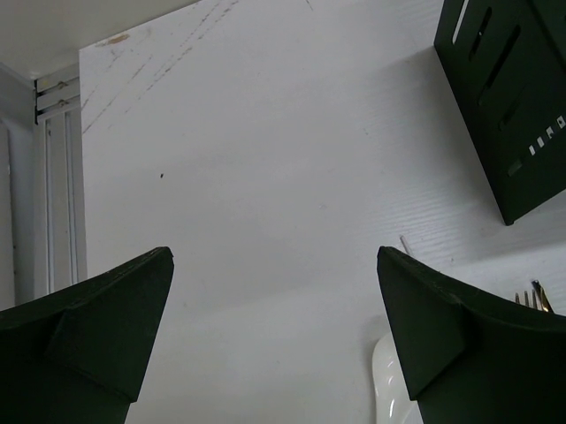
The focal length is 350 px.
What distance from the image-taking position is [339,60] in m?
0.351

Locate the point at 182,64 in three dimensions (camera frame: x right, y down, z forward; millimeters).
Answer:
(-118, -175, 395)

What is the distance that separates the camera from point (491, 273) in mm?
269

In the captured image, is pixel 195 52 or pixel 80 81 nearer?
pixel 195 52

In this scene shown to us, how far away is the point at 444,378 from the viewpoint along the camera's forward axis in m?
0.088

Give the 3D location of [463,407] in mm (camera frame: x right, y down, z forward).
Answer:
(42, 44, 80)

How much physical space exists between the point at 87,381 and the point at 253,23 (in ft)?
1.309

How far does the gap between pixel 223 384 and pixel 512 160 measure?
0.285 m

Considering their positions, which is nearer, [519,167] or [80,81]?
[519,167]

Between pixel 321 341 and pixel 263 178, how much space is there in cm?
15.7

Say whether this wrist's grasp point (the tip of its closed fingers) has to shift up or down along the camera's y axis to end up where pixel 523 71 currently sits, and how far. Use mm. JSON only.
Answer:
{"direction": "up", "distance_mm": 104}

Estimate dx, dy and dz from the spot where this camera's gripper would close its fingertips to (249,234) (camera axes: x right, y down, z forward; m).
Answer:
(-0.027, 0.000, 0.173)

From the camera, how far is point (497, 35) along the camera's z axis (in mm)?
222

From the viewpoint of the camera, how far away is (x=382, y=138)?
319 millimetres

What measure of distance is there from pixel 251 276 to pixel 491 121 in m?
0.230

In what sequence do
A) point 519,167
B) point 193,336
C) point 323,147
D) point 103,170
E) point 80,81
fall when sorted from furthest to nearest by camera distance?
point 80,81
point 103,170
point 323,147
point 193,336
point 519,167

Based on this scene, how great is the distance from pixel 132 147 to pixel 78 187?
8.4 centimetres

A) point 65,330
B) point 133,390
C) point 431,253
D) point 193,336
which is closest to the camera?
point 65,330

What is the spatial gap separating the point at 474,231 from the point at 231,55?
0.307m

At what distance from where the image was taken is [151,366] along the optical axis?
309mm

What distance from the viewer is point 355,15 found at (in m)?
0.362

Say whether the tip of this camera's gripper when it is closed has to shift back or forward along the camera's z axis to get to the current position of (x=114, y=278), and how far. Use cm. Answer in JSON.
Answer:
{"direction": "back", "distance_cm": 4.5}

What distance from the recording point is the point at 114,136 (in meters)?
0.389

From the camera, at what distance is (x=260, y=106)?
35.7 cm

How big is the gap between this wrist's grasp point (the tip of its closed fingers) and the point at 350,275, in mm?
159

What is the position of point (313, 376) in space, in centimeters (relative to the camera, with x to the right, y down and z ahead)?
(2.2, 12.9, 27.7)

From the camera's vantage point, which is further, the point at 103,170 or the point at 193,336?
the point at 103,170
